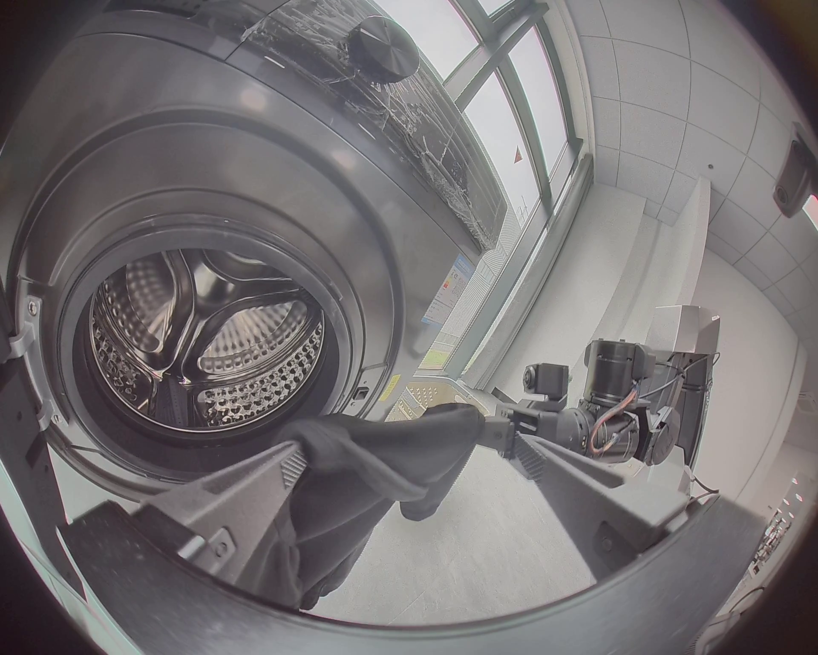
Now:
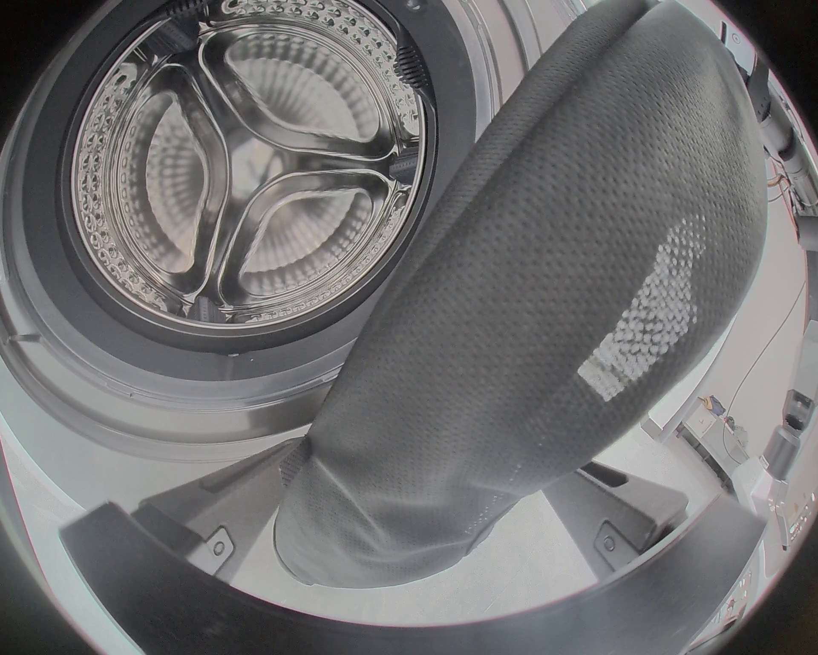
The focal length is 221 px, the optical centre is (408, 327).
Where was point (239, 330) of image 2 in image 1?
[202, 433]
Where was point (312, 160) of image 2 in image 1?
[258, 285]
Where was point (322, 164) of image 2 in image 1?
[265, 288]
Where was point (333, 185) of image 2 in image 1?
[275, 301]
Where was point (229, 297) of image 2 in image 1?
[189, 375]
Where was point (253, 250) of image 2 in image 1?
[211, 345]
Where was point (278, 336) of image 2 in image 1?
[231, 438]
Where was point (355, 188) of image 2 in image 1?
[292, 301]
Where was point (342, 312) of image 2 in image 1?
[269, 426]
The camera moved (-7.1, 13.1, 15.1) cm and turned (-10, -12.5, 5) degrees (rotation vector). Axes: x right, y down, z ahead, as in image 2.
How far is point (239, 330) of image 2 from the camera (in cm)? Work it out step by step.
Match in image 1: (202, 433)
Lens distortion: too large to triangulate
Depth by eye ~ 17.8 cm
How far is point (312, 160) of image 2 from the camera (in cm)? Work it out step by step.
Match in image 1: (258, 285)
Lens distortion: too large to triangulate
Depth by eye ~ 28.2 cm
